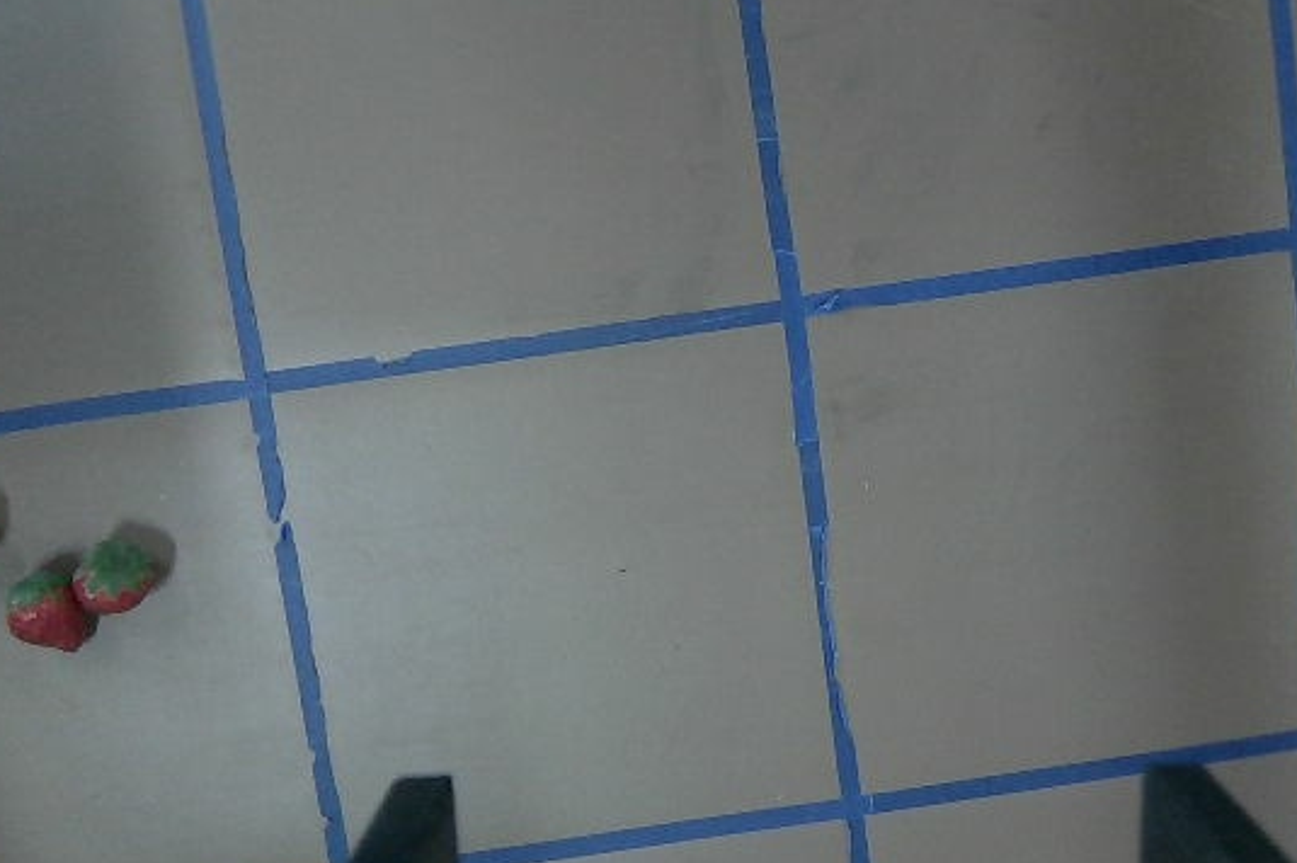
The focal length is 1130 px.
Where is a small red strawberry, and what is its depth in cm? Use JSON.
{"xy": [49, 616], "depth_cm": 48.9}
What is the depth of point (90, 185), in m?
0.494
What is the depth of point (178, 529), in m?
0.510
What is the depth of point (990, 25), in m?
0.501
